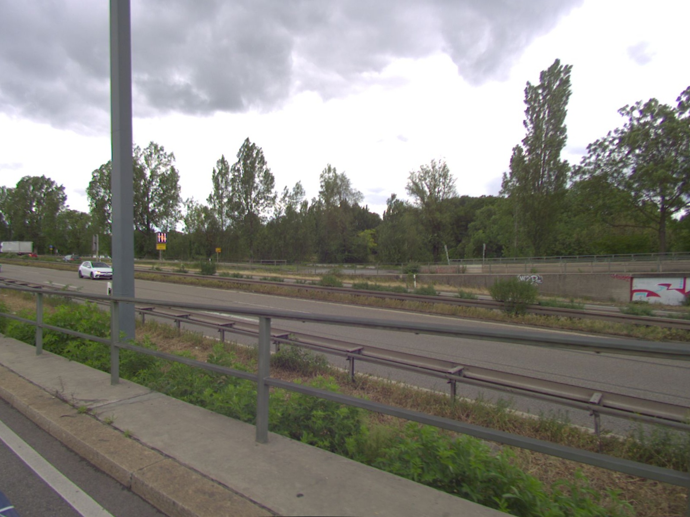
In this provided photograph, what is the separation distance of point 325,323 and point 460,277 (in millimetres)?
20430

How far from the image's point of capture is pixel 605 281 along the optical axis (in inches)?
1145

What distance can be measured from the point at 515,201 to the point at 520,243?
6.32m

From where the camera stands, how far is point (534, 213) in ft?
144

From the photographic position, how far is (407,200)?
172 ft

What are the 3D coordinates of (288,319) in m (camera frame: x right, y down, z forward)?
(-2.31, 2.41, 17.24)

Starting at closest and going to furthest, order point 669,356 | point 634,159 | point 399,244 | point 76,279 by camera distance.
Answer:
point 669,356
point 634,159
point 76,279
point 399,244

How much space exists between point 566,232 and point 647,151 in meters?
11.2

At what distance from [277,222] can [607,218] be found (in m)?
44.1

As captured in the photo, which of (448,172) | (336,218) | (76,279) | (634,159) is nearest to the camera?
(634,159)

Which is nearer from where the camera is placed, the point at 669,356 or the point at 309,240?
the point at 669,356

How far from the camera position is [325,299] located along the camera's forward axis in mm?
23364

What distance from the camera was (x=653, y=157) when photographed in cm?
3497

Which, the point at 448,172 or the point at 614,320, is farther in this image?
the point at 448,172

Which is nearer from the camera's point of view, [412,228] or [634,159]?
[634,159]

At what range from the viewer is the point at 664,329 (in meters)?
15.2

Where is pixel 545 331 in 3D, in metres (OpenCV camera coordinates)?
(7.34, 2.64, 16.51)

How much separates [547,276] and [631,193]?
392 inches

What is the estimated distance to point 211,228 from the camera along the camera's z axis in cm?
7061

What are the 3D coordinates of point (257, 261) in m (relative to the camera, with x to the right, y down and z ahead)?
(-15.32, 0.59, 74.13)

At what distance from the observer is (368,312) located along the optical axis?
20479 mm

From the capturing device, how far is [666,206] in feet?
114

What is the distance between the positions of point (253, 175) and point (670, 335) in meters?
57.8
